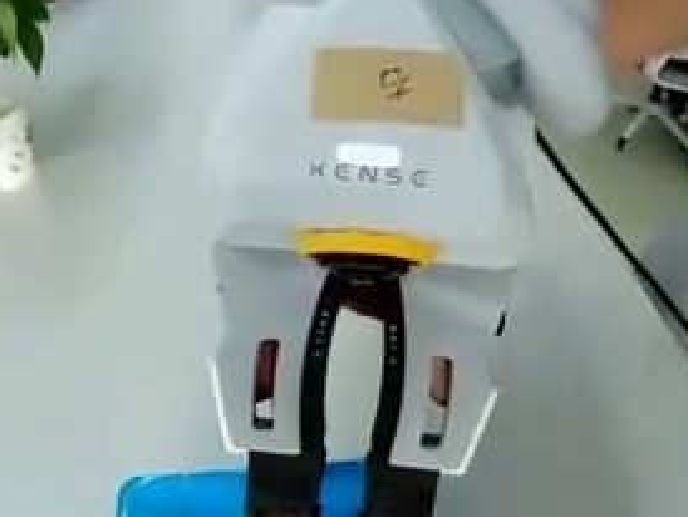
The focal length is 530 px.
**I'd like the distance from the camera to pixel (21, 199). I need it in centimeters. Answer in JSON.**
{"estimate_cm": 44.7}

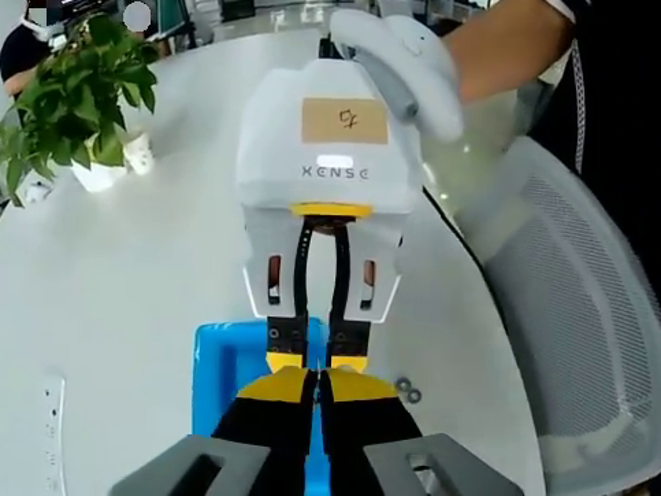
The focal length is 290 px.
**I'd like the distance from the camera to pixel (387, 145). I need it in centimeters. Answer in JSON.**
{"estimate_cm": 8.1}

